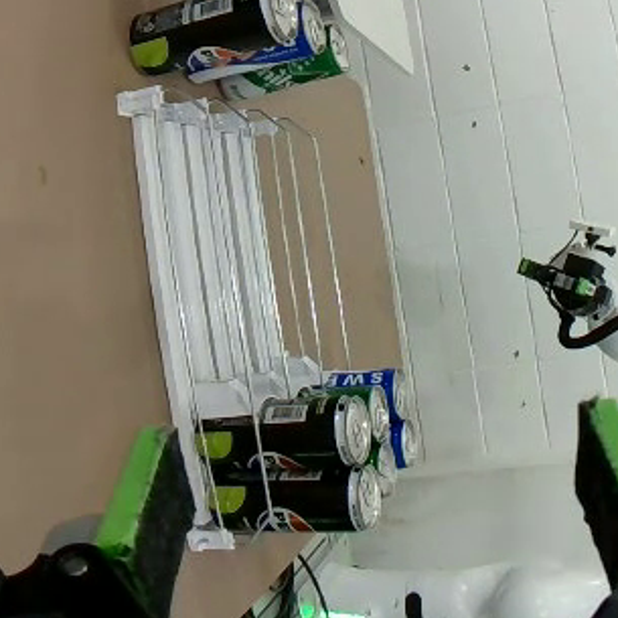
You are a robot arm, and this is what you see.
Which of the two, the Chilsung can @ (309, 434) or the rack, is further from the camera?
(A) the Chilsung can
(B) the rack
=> (B)
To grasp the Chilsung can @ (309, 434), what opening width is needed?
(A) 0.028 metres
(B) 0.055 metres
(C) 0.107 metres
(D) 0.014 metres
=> (B)
